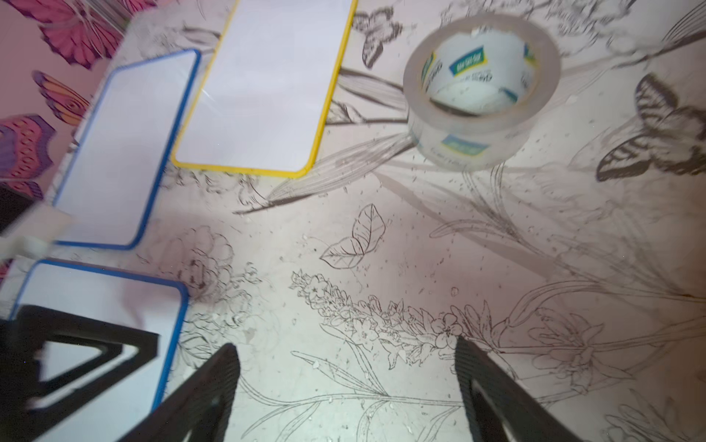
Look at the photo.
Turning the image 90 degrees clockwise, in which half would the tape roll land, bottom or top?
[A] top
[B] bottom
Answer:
[B] bottom
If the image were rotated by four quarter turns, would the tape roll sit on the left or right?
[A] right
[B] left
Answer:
[A] right
